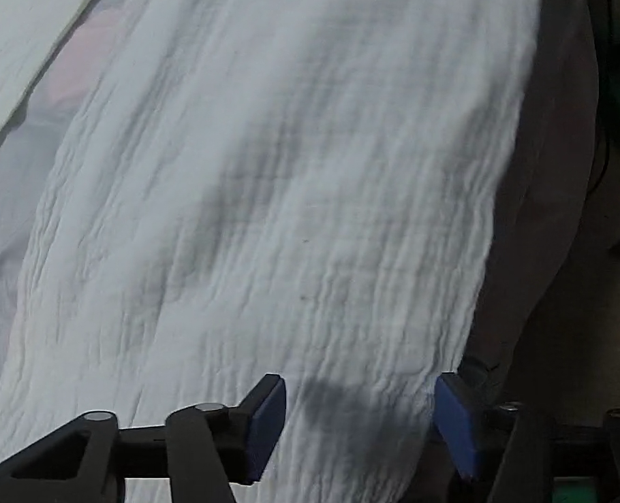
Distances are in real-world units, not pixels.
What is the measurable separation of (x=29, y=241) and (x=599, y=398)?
59.5cm

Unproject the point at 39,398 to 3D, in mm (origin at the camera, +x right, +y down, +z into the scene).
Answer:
(-135, 70, 217)

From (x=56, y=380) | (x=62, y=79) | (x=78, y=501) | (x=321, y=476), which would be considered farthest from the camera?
(x=62, y=79)

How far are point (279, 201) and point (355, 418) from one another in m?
0.083

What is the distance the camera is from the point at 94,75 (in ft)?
0.848

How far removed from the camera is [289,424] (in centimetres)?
16.9

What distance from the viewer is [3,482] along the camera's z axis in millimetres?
66

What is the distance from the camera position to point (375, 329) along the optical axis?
0.559ft

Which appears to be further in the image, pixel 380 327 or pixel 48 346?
pixel 48 346

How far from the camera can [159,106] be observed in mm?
224

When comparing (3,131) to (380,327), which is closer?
(380,327)

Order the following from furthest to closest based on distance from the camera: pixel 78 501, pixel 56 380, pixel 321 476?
pixel 56 380
pixel 321 476
pixel 78 501

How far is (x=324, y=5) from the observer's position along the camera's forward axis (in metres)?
0.205

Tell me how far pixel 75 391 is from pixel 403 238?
15.5 cm

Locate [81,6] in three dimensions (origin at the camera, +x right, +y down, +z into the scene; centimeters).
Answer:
(-16.2, -16.9, 29.8)

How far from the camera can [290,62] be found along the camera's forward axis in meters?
0.202

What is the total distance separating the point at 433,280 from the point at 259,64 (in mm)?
117

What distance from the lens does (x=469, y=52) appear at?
0.611ft

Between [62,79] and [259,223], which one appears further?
[62,79]

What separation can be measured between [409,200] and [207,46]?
12.5 cm

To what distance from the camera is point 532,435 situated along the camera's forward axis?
0.273ft

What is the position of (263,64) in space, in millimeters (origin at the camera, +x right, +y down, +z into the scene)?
(-21, -80, 207)

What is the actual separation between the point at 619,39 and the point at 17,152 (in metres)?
0.662
